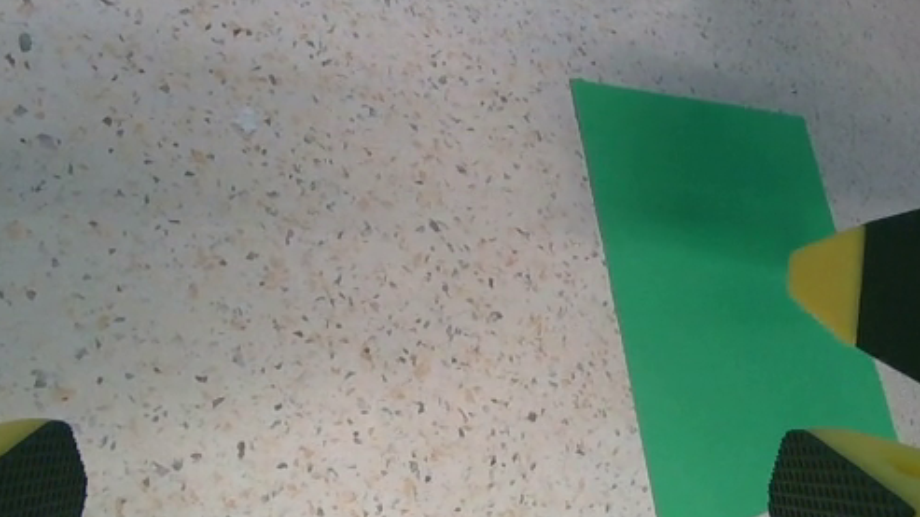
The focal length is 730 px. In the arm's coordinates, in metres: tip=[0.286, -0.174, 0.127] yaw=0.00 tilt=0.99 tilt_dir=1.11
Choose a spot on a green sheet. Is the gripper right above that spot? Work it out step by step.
Green sheet: at (708, 189)
Spot straight below the gripper: (169, 465)
Gap right in the image ≈ 0.237 m
Gap up in the image ≈ 0.127 m
Image right, in the arm's axes = (cos(yaw), sin(yaw)) = (cos(0.00), sin(0.00)) = (1.000, 0.000)
Image up, in the arm's axes = (-sin(yaw), cos(yaw)) = (0.000, 1.000)
Move = gap right * image right + gap up * image up = 0.237 * (1.000, 0.000) + 0.127 * (0.000, 1.000) = (0.237, 0.127) m
Target = tip + move = (0.286, -0.174) + (0.237, 0.127) = (0.523, -0.047) m
Distance to move = sqrt(0.237^2 + 0.127^2) = 0.269 m
Lined up (within 0.02 m)? 0.269 >= 0.02, so no
